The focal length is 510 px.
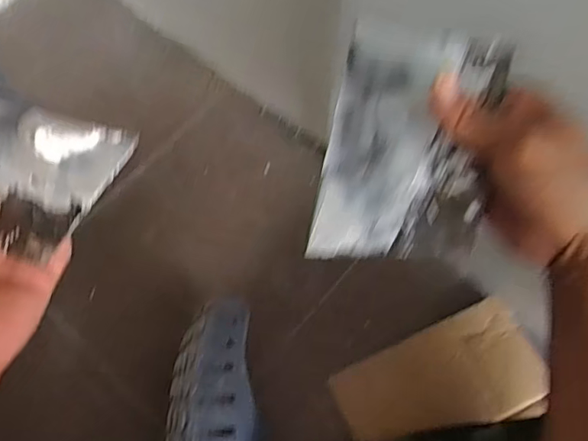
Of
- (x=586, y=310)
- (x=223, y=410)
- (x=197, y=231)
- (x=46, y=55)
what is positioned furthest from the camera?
(x=46, y=55)

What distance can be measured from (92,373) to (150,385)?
0.246 ft

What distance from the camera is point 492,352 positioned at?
1.883ft

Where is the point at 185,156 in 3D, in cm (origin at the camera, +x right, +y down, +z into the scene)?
(-15.0, -8.8, 70.5)

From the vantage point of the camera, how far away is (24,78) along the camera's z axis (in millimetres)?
831

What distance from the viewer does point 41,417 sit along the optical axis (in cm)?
59.3

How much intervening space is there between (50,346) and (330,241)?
0.459 meters

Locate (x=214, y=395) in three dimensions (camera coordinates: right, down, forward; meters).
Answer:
(-0.073, 0.161, 0.469)

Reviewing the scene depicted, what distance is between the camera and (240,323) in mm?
512

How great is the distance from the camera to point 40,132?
1.047 feet

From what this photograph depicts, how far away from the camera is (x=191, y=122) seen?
725mm

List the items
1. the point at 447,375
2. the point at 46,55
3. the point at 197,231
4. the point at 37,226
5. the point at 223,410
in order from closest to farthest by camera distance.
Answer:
the point at 37,226, the point at 223,410, the point at 447,375, the point at 197,231, the point at 46,55

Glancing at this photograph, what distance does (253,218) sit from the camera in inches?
25.56

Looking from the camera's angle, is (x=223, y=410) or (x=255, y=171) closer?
(x=223, y=410)

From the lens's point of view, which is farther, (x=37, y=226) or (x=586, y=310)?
(x=37, y=226)

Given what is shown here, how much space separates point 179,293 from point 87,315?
0.117 meters

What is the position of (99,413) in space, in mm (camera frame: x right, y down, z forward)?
(-226, 225, 595)

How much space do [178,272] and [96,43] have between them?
0.428 metres

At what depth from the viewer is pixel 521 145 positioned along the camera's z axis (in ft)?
0.855

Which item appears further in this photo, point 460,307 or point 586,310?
point 460,307

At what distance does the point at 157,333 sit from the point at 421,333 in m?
0.319

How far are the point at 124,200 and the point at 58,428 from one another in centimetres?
28.7

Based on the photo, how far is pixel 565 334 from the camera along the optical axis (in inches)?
11.09
